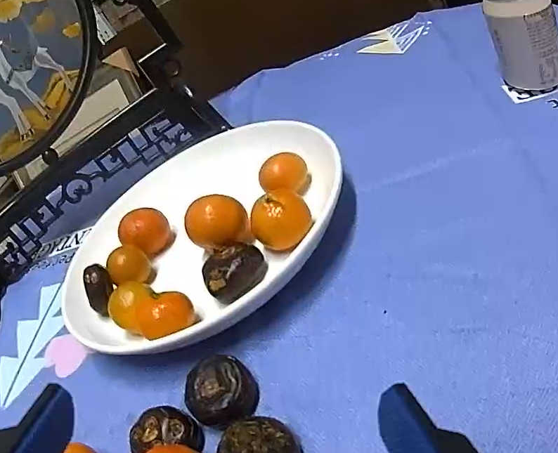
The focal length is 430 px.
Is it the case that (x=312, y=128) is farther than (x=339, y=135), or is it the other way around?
(x=339, y=135)

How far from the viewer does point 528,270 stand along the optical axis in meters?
0.20

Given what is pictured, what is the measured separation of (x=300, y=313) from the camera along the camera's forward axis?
0.26 metres

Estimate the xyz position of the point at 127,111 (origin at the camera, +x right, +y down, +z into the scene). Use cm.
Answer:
(-17.3, -13.8, 47.1)

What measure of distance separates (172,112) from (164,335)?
1.051 ft

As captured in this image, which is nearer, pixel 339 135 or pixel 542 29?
pixel 542 29

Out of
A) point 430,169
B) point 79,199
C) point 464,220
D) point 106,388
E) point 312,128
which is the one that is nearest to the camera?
point 464,220

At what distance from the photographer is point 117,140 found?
0.48 metres

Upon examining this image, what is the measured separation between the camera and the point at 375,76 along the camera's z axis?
45.1 centimetres

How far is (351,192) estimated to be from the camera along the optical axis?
12.77 inches

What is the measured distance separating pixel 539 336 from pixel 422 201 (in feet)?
0.42

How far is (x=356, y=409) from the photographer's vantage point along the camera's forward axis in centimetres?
19.4

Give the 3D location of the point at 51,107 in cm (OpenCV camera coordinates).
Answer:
(-25.3, -14.3, 43.0)

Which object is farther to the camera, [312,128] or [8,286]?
[8,286]

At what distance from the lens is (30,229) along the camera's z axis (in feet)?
1.57

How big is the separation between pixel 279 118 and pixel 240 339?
0.29 metres

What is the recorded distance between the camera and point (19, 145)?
1.416 feet

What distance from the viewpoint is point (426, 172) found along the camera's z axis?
0.992ft

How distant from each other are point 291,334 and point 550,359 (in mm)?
146

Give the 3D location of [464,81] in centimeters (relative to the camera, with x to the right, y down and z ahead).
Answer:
(17.9, -14.0, 37.0)

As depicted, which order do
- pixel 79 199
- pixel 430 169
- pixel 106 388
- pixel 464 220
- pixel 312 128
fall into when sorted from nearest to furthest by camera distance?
pixel 464 220
pixel 106 388
pixel 430 169
pixel 312 128
pixel 79 199

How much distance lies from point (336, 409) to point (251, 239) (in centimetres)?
14.7

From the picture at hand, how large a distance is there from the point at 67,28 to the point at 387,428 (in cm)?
47.9
